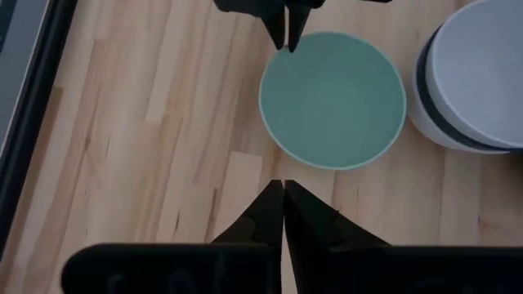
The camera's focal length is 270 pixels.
Prompt: Tell me: right or left, which way does the white bowl at 475,64 have to move to be centred across the width of the photo?
A) right B) left
Response: B

Prompt: Horizontal direction for moving the mint green bowl at 333,103 to the white bowl at 475,64? (left/right)
A) left B) right
Response: B

